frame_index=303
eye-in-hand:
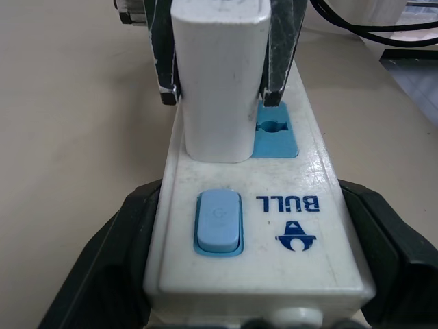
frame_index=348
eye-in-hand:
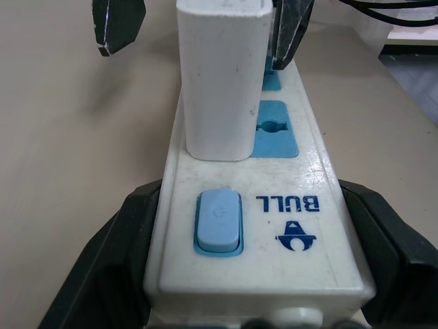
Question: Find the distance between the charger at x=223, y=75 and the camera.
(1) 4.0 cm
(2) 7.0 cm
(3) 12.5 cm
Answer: 2

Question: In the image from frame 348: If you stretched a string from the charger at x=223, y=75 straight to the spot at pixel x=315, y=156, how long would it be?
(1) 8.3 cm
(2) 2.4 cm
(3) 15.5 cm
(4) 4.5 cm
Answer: 4

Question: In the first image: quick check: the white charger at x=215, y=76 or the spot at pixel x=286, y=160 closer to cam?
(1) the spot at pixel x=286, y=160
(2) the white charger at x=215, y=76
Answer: 2

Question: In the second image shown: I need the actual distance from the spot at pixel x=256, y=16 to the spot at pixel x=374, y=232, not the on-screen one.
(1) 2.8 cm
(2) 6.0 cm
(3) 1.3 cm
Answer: 2

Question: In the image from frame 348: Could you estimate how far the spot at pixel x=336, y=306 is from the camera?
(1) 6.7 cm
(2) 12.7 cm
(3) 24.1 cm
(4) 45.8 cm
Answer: 1

